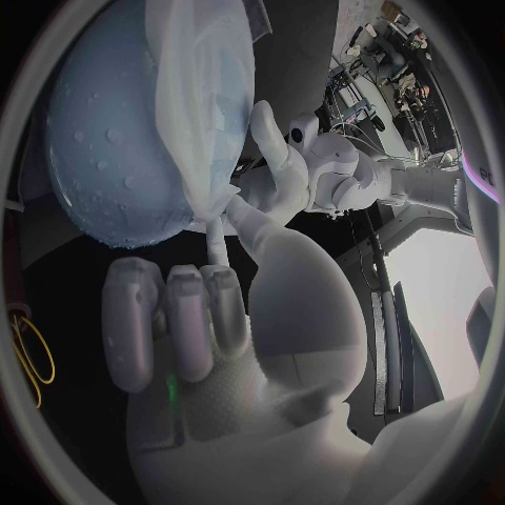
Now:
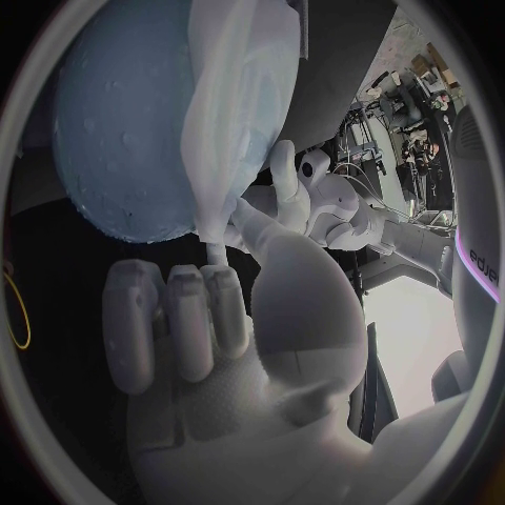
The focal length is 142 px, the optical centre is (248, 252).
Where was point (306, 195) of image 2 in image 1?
[301, 158]
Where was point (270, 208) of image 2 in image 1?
[268, 188]
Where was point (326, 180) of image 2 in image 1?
[319, 140]
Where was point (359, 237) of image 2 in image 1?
[366, 189]
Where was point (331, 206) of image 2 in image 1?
[330, 164]
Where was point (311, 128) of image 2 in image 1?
[297, 102]
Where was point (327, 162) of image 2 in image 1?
[316, 121]
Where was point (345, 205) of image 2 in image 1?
[344, 159]
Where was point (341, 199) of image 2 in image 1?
[338, 153]
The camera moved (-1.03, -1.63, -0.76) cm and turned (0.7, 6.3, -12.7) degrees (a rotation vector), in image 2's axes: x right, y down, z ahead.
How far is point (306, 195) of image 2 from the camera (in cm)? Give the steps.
Match in image 1: (301, 158)
Lens distortion: too large to triangulate
Estimated depth: about 16.7 cm
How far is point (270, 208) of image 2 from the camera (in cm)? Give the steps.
Match in image 1: (268, 188)
Lens distortion: too large to triangulate
Estimated depth: about 20.8 cm
